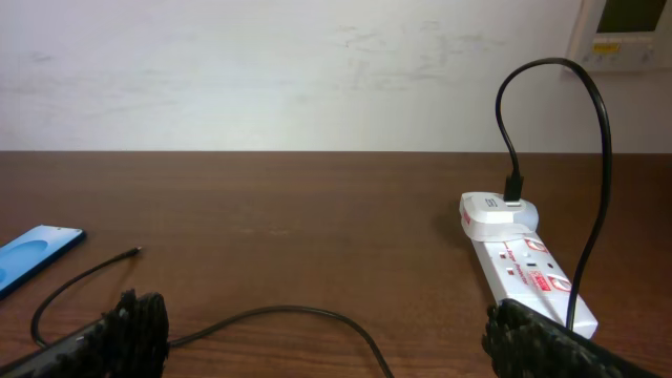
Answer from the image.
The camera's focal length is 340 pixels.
Measured from the fingertips, the white adapter at [526, 276] is 278 mm away.
